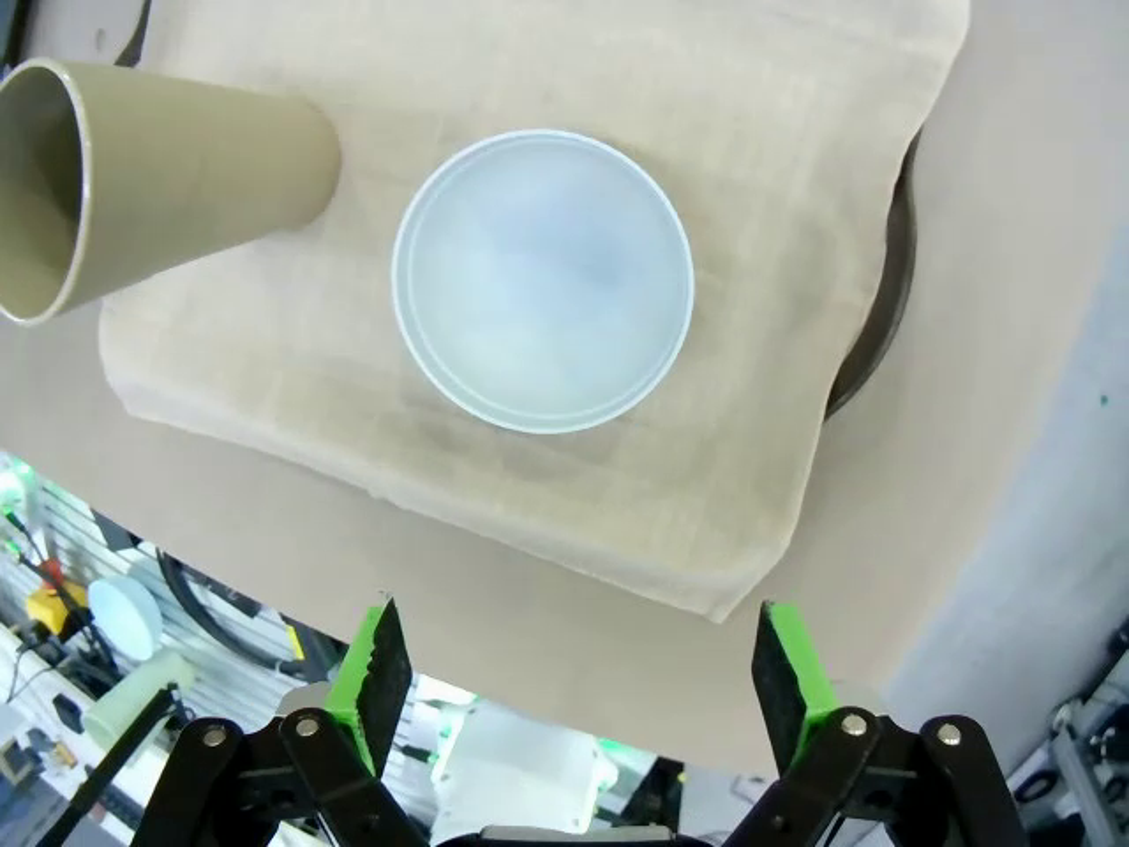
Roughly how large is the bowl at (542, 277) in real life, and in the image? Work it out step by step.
True size ≈ 11.5 cm
Opposite edges: (543, 129), (543, 433)
Size in the image = 433 - 129 = 304 px
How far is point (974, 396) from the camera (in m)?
0.26
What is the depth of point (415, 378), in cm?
30.4
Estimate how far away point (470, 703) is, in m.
0.59
